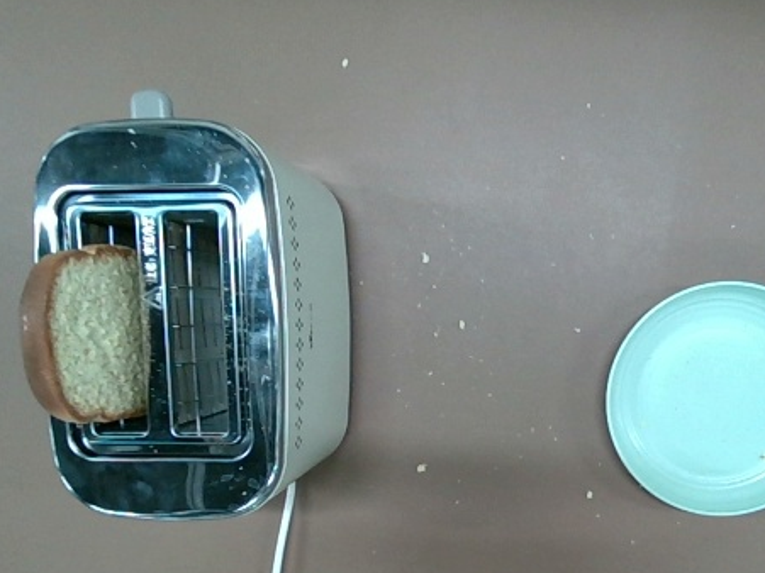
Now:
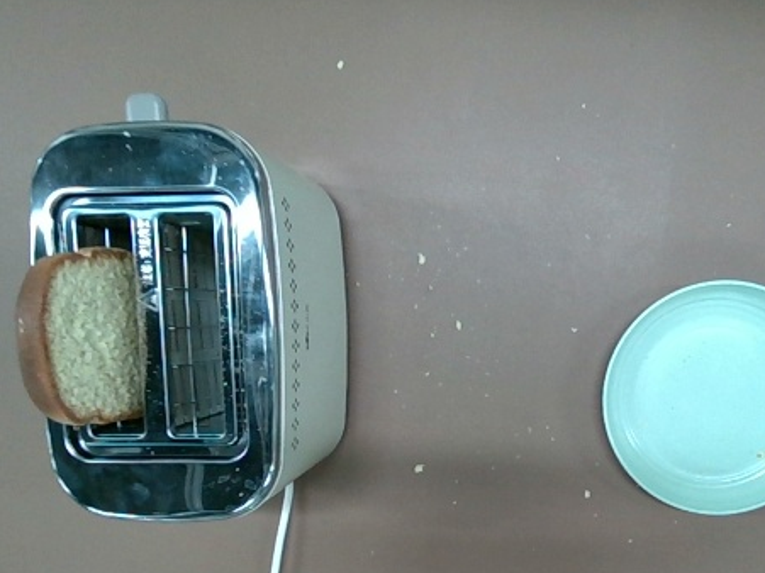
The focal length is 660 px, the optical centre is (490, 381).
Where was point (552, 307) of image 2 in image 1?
[555, 307]
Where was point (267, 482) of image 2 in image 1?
[270, 481]
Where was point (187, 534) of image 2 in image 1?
[189, 533]
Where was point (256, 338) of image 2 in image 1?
[261, 336]
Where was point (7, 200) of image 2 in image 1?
[11, 197]
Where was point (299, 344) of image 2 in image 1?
[303, 343]
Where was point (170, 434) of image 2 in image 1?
[173, 433]
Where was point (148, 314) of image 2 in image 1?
[152, 312]
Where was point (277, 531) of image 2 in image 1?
[279, 530]
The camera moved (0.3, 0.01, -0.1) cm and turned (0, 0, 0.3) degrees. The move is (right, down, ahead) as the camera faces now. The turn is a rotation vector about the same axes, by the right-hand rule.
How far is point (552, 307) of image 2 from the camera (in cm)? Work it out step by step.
In image 1: (555, 307)
Lens distortion: small
Without the rotation = (555, 307) rotated by (0, 0, -0.3) degrees = (555, 307)
Disparity in x = 555 - 552 = 3 px, too small to triangulate
Depth by eye ≈ 56.8 cm
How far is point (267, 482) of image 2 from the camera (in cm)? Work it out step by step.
In image 1: (270, 481)
Lens distortion: small
Without the rotation = (270, 481) rotated by (0, 0, -0.3) degrees = (271, 482)
Disparity in x = 271 - 267 = 4 px, too small to triangulate
Depth by eye ≈ 41.2 cm
